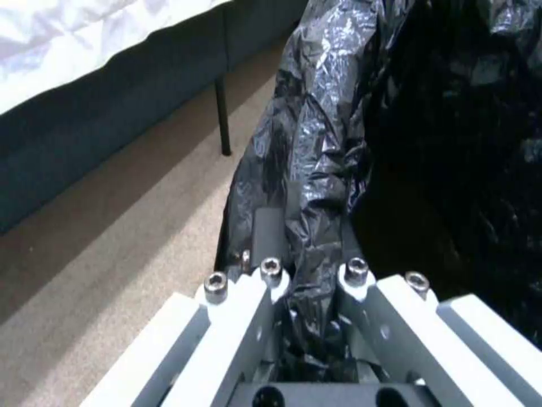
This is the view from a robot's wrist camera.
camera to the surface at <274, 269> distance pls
approx. 10 cm
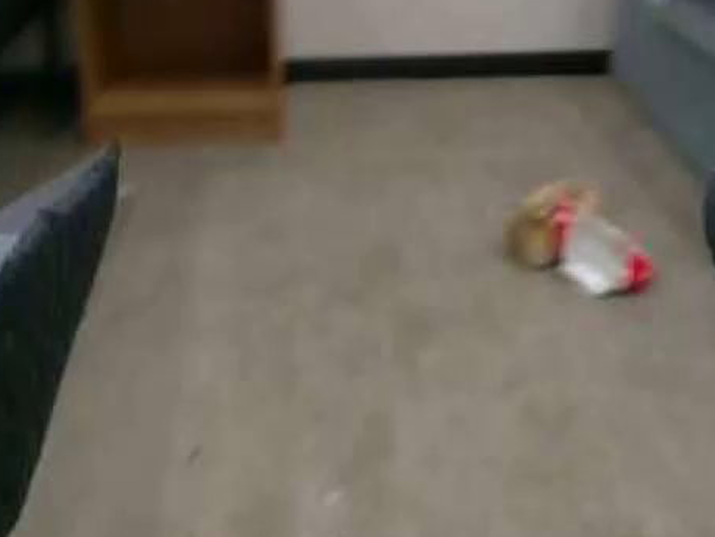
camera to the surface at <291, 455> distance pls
approx. 89 cm
